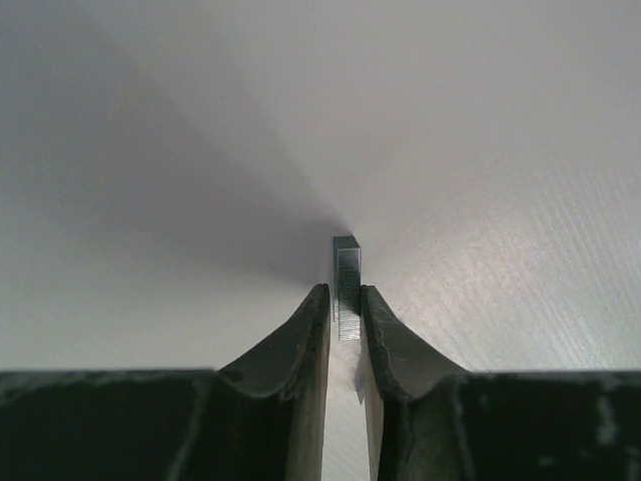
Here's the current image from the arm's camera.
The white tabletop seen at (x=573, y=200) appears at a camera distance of 159 millimeters.
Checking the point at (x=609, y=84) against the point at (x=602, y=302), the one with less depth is the point at (x=609, y=84).
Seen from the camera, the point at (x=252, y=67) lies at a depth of 130 millimeters.
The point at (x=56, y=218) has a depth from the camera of 138 millimeters.
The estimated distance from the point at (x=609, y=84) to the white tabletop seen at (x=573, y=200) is 43 millimeters.
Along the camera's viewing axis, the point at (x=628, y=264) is 173 millimeters out.
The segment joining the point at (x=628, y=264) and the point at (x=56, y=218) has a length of 215 millimeters.
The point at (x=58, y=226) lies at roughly 139 millimeters from the camera.
